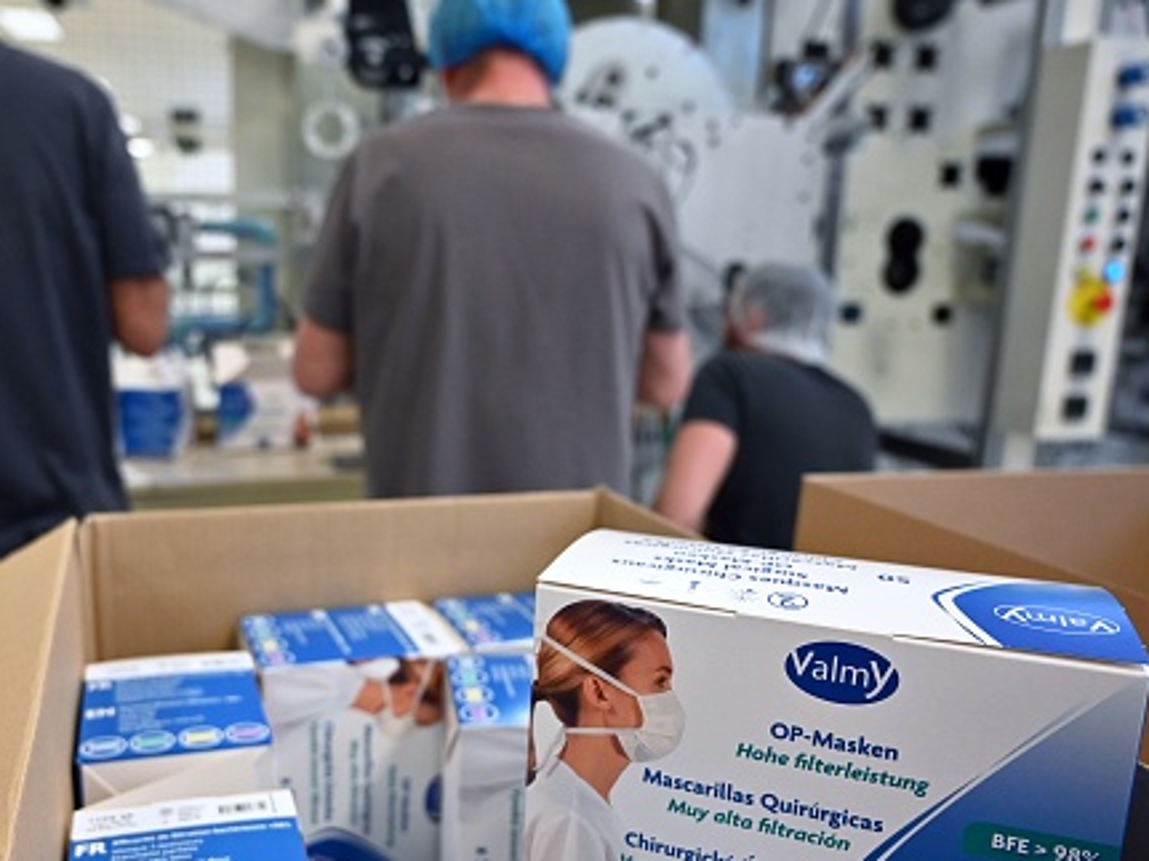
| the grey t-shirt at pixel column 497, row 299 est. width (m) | 0.53 |
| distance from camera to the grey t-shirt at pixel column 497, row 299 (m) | 1.81 |
